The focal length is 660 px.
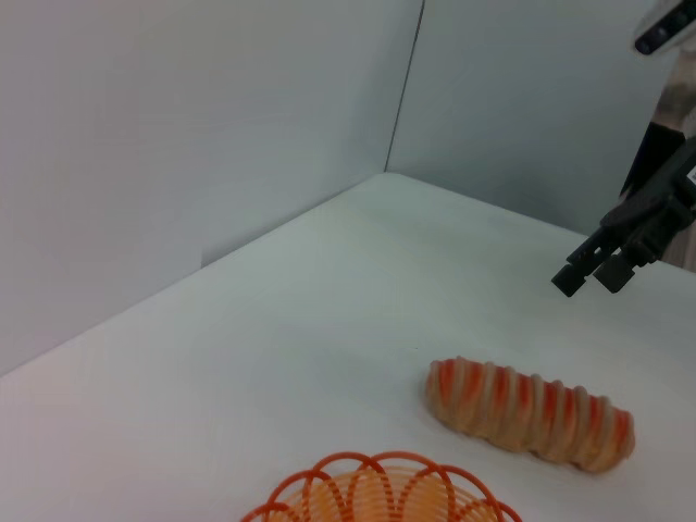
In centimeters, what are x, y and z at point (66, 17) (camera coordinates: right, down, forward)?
(-14.9, -13.4, 36.4)

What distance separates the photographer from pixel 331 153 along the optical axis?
71.9cm

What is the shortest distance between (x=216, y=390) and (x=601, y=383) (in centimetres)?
30.1

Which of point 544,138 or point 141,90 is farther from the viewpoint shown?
point 544,138

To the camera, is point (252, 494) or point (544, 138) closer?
point (252, 494)

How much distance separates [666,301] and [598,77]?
0.855 feet

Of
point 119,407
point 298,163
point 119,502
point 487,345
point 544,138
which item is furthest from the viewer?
point 544,138

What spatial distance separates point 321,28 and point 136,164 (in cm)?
23.7

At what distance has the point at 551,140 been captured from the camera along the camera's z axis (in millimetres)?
795

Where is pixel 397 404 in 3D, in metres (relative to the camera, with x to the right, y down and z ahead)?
(0.040, 0.098, 0.465)

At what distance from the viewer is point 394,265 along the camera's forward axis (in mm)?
648

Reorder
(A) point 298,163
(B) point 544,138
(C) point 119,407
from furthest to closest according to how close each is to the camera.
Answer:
(B) point 544,138 → (A) point 298,163 → (C) point 119,407

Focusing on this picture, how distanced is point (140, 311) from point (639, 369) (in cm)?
40.8

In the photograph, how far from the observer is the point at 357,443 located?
42.5 cm

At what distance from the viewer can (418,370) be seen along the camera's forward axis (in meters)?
0.504

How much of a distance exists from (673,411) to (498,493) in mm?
191

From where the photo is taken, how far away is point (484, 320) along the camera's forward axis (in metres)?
0.586

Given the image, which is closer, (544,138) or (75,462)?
(75,462)

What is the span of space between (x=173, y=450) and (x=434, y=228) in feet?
1.418

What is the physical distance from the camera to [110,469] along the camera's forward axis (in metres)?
0.375

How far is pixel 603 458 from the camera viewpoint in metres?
0.424

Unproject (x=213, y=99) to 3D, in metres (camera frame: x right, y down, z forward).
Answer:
(-0.096, -0.125, 0.504)

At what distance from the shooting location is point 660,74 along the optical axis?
72.8 cm
